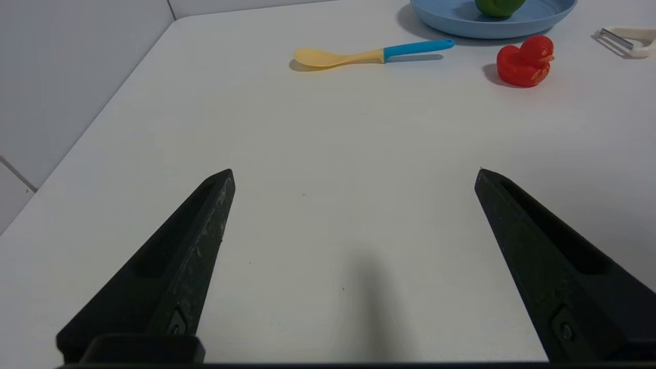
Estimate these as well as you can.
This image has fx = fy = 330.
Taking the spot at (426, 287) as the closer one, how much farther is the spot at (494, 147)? 7.6 cm
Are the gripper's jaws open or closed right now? They are open.
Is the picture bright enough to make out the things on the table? Yes, the light is soft but bright enough to see the objects on the table clearly.
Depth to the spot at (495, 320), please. 16.9 cm
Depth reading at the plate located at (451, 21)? 38.3 cm
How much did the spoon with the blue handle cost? The photo can't tell us what the spoon cost.
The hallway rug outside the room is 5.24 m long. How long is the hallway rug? The hallway rug is 5.24 m long.
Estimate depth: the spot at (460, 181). 23.8 cm
